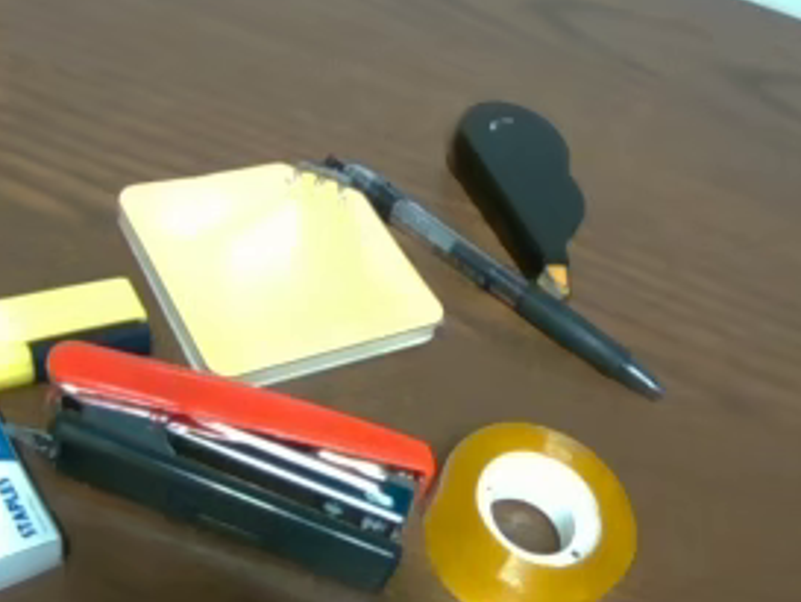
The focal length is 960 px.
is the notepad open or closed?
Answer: The notepad is closed, with its cover lying flat.
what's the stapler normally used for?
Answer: fastening sheets of paper together
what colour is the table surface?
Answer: The table surface is dark brown.
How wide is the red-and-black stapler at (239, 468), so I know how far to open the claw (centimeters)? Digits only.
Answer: 3.8
